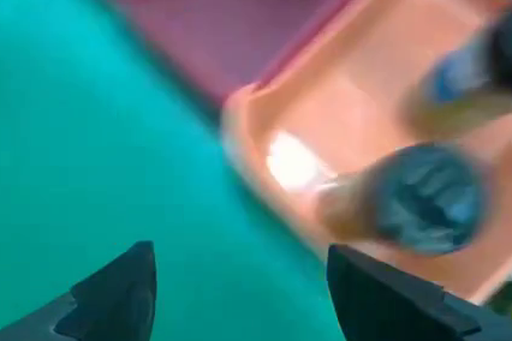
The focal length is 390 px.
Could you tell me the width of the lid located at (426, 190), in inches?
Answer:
1.8 in
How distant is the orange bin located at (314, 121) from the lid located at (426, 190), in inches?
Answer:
4.7 in
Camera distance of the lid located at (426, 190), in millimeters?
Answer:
147 mm
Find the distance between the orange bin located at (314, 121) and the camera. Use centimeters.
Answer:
25.6 cm
